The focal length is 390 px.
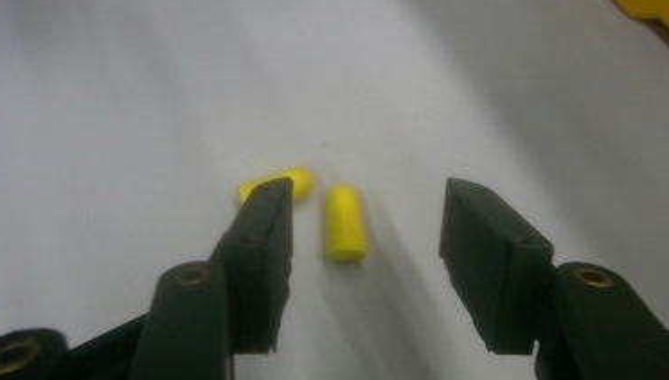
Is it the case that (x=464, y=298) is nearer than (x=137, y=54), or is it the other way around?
(x=464, y=298)

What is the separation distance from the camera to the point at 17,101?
0.473 ft

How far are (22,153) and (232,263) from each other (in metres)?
0.119

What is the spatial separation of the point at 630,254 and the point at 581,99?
61 millimetres

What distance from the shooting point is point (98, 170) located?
0.136 metres

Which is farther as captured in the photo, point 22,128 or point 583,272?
point 22,128

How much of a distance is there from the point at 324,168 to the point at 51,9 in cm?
13.6

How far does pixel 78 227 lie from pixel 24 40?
0.087m

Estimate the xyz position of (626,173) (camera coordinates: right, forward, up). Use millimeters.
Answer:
(107, 143, 6)

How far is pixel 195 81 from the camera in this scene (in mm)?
150

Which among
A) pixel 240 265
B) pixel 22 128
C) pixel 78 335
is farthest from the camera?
pixel 22 128

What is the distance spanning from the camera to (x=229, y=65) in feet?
0.503

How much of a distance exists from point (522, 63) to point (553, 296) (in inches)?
4.81

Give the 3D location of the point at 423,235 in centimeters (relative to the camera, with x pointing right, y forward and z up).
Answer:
(3.0, 13.2, -1.5)

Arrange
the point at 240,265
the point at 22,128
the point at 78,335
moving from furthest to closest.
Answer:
the point at 22,128 → the point at 78,335 → the point at 240,265

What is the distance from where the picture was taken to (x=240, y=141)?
0.142 meters

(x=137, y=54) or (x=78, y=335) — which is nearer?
(x=78, y=335)

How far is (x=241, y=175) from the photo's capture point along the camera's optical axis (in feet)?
0.450

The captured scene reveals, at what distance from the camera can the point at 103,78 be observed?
0.489 feet

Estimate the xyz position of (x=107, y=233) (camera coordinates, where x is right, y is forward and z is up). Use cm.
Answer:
(-7.5, 12.8, -1.4)

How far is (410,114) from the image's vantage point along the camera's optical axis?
148 millimetres

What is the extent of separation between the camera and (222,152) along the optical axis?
5.51 inches

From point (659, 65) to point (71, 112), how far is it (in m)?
0.235
